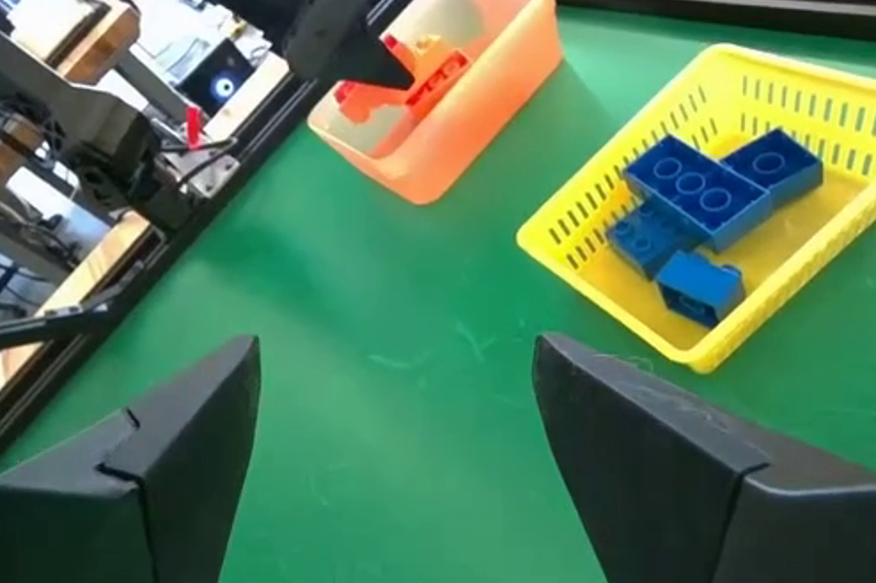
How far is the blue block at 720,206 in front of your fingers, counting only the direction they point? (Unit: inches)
7.0 in
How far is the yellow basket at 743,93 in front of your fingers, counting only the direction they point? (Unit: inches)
9.0 in
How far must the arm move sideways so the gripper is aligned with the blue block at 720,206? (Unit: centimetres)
16.7 cm to the right
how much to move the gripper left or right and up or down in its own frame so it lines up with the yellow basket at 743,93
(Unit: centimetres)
19.8 cm to the right, 3.7 cm up
